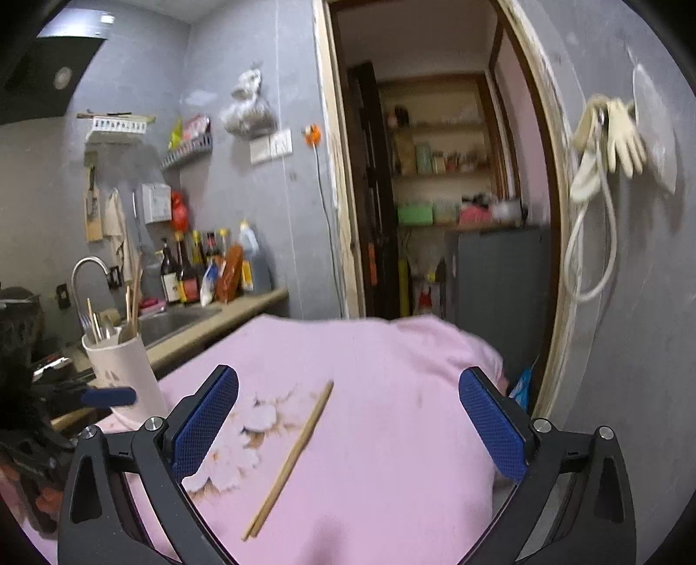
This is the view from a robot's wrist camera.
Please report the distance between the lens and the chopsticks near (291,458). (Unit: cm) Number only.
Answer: 22.7
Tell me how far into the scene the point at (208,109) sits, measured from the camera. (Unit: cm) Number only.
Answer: 84.2
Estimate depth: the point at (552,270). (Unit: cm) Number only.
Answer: 70.4
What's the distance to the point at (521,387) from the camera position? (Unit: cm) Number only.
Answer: 94.8
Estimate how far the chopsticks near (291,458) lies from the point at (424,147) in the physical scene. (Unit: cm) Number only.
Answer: 209.8
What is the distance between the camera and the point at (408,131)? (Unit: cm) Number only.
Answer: 177.7
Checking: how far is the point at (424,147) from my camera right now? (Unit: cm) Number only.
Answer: 177.0
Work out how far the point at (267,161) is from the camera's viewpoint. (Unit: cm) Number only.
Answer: 82.4
